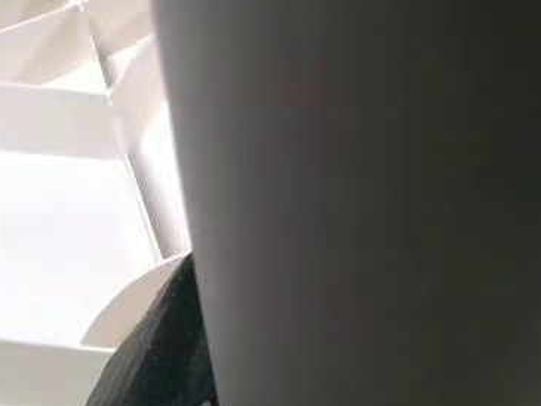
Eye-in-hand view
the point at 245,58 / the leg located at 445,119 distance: 1.6 centimetres.
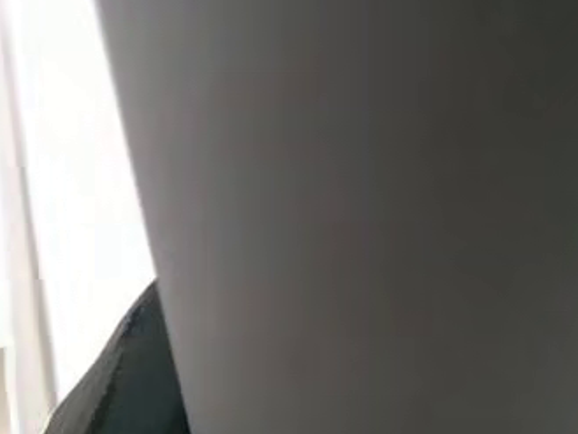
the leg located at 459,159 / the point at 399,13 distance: 1.1 centimetres.
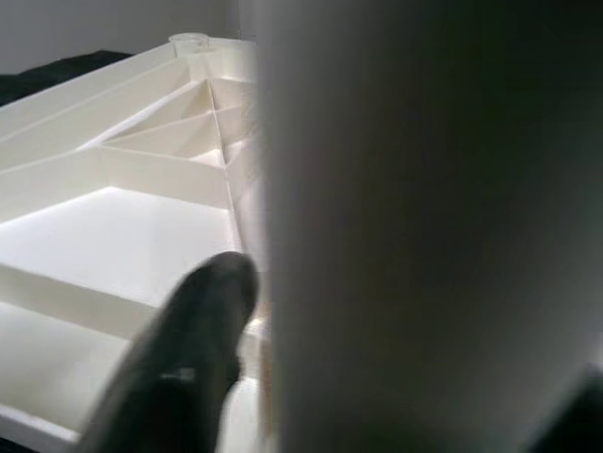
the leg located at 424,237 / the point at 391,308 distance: 1.3 centimetres.
